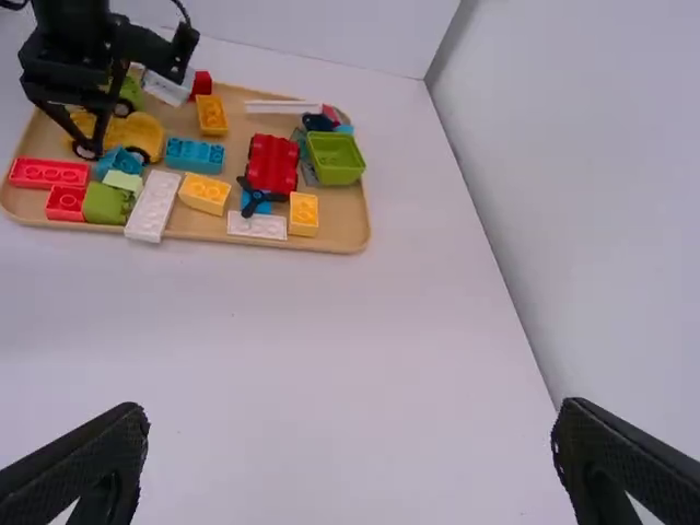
- Find the depth of the table seen at x=327, y=349. (in cm) Number only.
= 43
- For this image, is the camera closer to the tray seen at x=345, y=220 or not, when compared with the surface at x=615, y=280?
= no
- In this picture, how far from the camera is the surface at x=149, y=81, in cm? Number only.
= 40
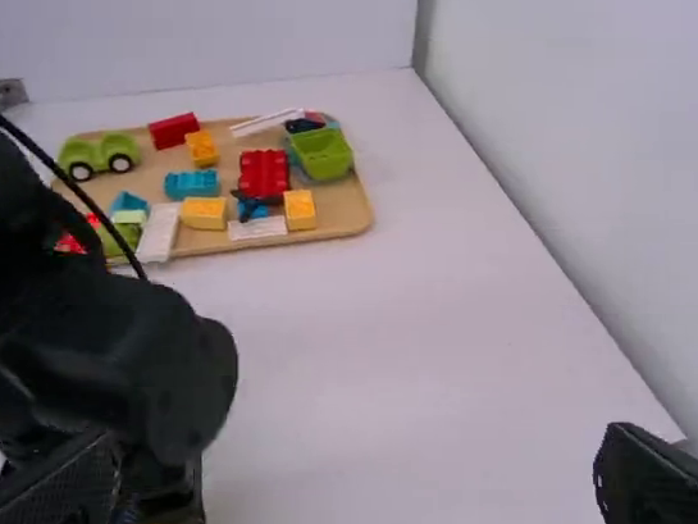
- Find the depth of the surface at x=197, y=367. (in cm) Number only.
= 20
- For this image, is the camera closer to the surface at x=610, y=208 or not, when compared with the surface at x=492, y=31?
= yes
- In this picture, how far from the camera is the surface at x=397, y=80, in cm? Number only.
= 87
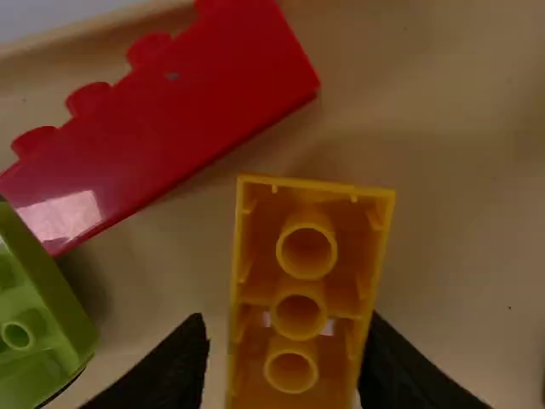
- Find the depth of the green brick seen at x=43, y=315. (in cm) Number only.
= 9
- For this image, is the camera closer to the surface at x=77, y=64 or not, when compared with the red brick seen at x=197, y=102?
= no
- In this picture, how far from the camera is the surface at x=360, y=365, in cm? Number only.
= 8
